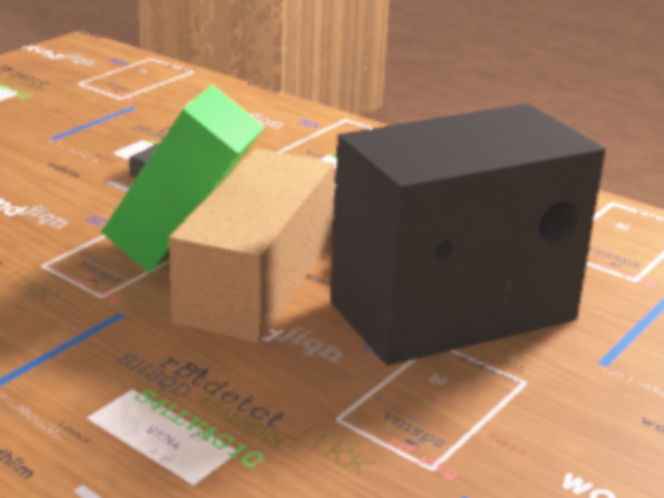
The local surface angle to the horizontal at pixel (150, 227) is 90°.
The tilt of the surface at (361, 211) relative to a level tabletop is 90°.
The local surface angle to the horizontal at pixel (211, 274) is 90°.
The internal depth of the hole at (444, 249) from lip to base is 5 millimeters.
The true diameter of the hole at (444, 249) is 11 millimeters.
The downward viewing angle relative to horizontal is 29°.
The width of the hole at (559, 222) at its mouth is 26 millimeters.
